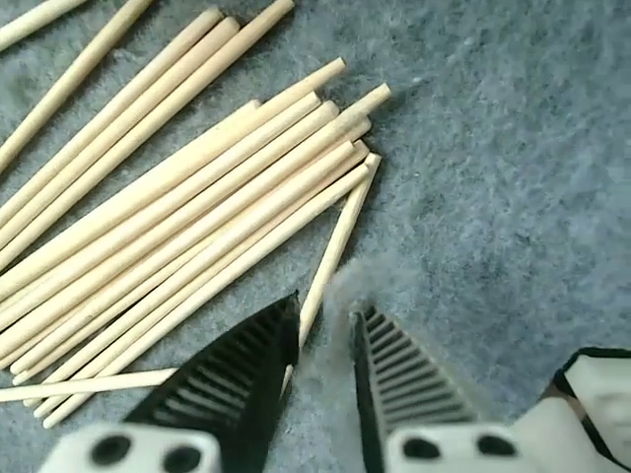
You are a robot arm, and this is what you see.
Need depth of point (x=550, y=201) from the camera. Measure in cm. Reply in plain English.
Answer:
The distance from the camera to point (x=550, y=201) is 13.5 cm.
whether point (x=424, y=335) is farther from the viewer than point (x=391, y=322)
Answer:
yes
Estimate the extra distance from the camera to point (x=415, y=277) compared with point (x=623, y=21). Measure in cm. Reply in plain English.
Answer:
Relative to the camera, point (x=415, y=277) is deeper than point (x=623, y=21) by 3.3 cm.
Between point (x=529, y=62) and point (x=207, y=394), which is further from where the shot was taken? Reply in plain English.
Answer:
Between point (x=529, y=62) and point (x=207, y=394), the one that lies farther from the camera is point (x=529, y=62).
Distance of point (x=529, y=62) relative to point (x=424, y=335)? Measure in cm. Reply in plain English.
Answer:
In the real scene, point (x=424, y=335) and point (x=529, y=62) are separated by 9.2 cm, point to point.
